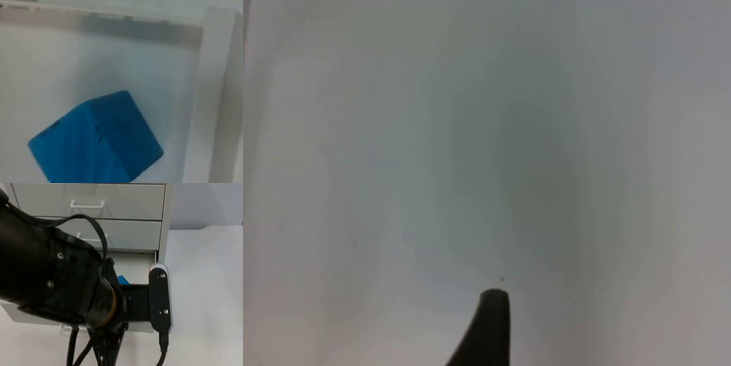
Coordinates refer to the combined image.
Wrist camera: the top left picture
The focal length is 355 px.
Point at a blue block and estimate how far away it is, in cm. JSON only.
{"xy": [95, 149], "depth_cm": 19.2}
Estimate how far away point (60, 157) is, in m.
0.201
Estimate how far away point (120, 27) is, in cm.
24.2
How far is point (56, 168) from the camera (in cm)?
20.4
